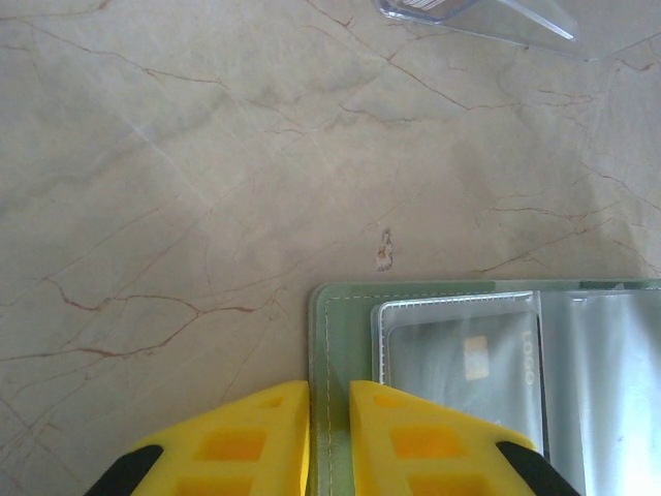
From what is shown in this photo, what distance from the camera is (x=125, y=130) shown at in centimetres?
8.0

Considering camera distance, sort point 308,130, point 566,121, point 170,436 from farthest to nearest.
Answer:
point 566,121
point 308,130
point 170,436

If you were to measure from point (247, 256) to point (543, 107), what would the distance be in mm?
117

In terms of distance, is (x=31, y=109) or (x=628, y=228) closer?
(x=31, y=109)

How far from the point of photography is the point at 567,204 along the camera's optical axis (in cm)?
14.2

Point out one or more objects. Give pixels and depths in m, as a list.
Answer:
- dark credit card (465,357): 0.108 m

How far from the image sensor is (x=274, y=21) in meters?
0.095

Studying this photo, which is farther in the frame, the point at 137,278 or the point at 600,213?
the point at 600,213

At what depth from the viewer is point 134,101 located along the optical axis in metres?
0.081

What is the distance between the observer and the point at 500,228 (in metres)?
0.126

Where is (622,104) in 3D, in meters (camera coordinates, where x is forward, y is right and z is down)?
(0.162, 0.120, -0.058)

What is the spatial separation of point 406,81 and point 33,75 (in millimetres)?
87

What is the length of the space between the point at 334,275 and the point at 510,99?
87 millimetres

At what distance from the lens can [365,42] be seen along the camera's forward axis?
107mm

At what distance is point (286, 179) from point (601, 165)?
0.130m

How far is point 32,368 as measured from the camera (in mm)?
71

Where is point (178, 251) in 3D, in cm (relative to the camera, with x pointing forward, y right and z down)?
(8.3, -3.0, 0.0)

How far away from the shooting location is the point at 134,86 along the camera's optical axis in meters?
0.081
